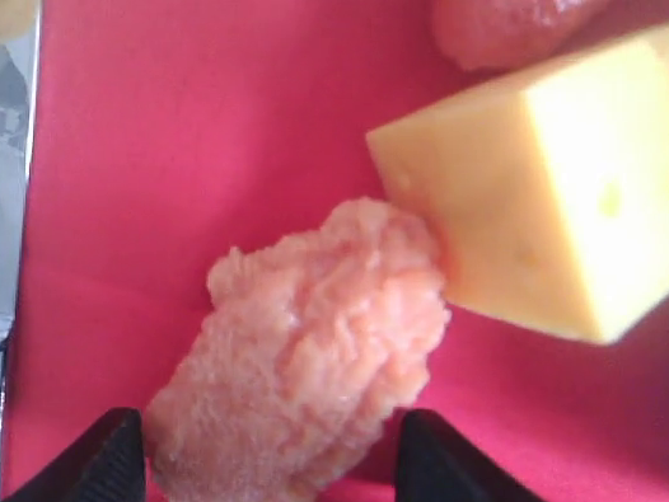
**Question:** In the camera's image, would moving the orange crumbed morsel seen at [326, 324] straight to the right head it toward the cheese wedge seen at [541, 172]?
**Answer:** yes

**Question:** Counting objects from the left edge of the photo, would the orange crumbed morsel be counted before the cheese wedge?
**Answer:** yes

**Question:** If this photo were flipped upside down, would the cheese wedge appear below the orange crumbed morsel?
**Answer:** yes

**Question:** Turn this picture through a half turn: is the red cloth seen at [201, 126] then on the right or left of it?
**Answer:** right

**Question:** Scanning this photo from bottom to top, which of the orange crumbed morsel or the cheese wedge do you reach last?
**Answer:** the cheese wedge

